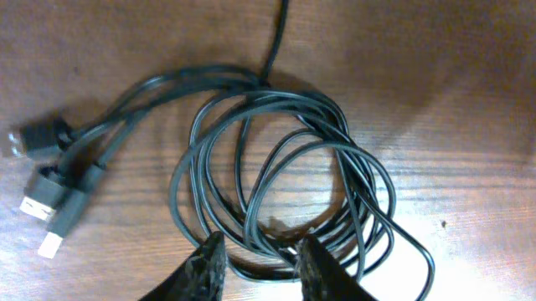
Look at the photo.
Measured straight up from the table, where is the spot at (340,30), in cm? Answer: 0 centimetres.
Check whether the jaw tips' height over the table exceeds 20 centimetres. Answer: No.
